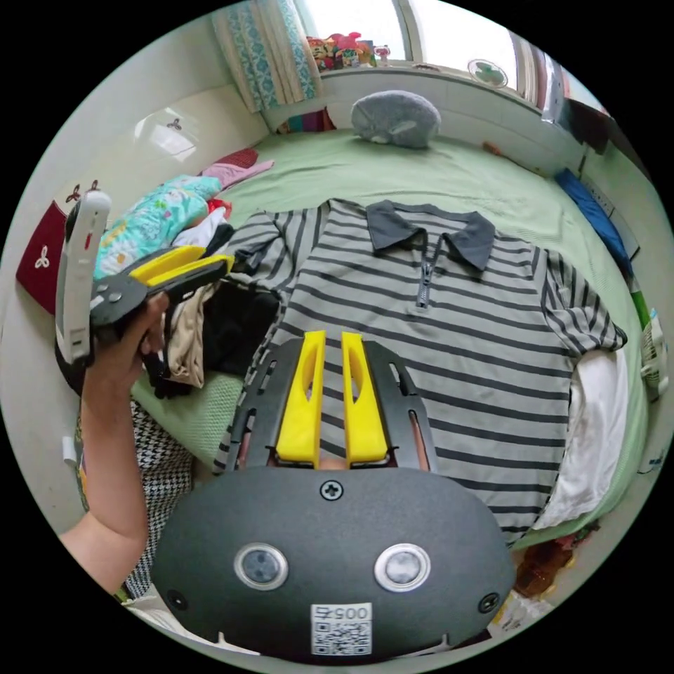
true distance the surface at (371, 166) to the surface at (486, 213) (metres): 0.418
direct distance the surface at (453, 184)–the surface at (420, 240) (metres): 0.390
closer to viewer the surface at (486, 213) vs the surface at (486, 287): surface at (486, 287)
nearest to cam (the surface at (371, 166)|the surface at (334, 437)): surface at (334, 437)
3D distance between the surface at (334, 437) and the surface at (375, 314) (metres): 0.190
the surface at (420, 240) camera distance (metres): 0.318
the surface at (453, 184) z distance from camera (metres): 0.439
